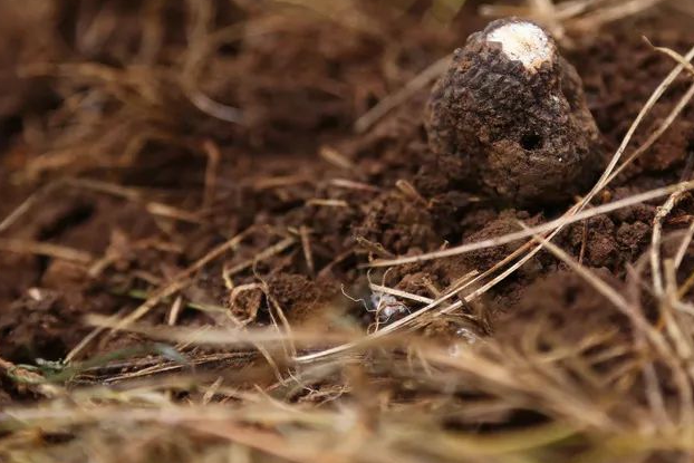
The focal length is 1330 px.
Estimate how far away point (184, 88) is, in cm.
32.2
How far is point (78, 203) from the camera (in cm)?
31.4
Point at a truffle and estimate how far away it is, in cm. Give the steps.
Position in the image: (512, 118)
Endpoints: (470, 36), (564, 200)
Span in pixels = √((564 − 470)² + (200 − 36)²) = 189 px
True span ≈ 3.7 cm
Distance = focal length × true span ÷ span in pixels = 1330 × 3.7 ÷ 189 = 26.0 cm
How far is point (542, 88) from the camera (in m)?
0.258
